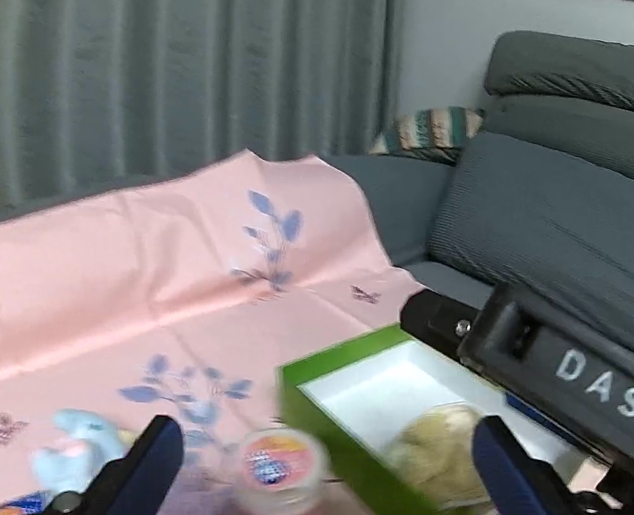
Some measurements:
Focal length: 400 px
What's nearer the camera in this picture, the spot at pixel (621, 296) or the spot at pixel (198, 56)?
A: the spot at pixel (198, 56)
B: the spot at pixel (621, 296)
B
What's the distance from my viewpoint to the spot at pixel (507, 131)?
A: 94 centimeters
B: 152 centimeters
A
Checking: how far is the spot at pixel (578, 407) from my camera right now?
A: 7 centimeters
B: 16 centimeters
A
Which would the camera see as farther away: the spot at pixel (547, 131) or the spot at pixel (281, 462)?
A: the spot at pixel (547, 131)
B: the spot at pixel (281, 462)
A
is the camera less than 60 centimeters away from the spot at pixel (278, 71)
A: Yes
B: No
B
How far does the spot at pixel (621, 296) sit from the spot at pixel (507, 131)?
A: 430 centimeters
B: 216 centimeters
C: 55 centimeters
D: 109 centimeters
C
What's the distance between the spot at pixel (198, 56) and the spot at pixel (578, 407)?
A: 30 centimeters
B: 116 centimeters
C: 59 centimeters
D: 227 centimeters
B
What's the as-the-crow-flies distance from the spot at pixel (547, 131) to the spot at pixel (278, 71)?
A: 81 centimeters
B: 292 centimeters
C: 154 centimeters
D: 42 centimeters
A
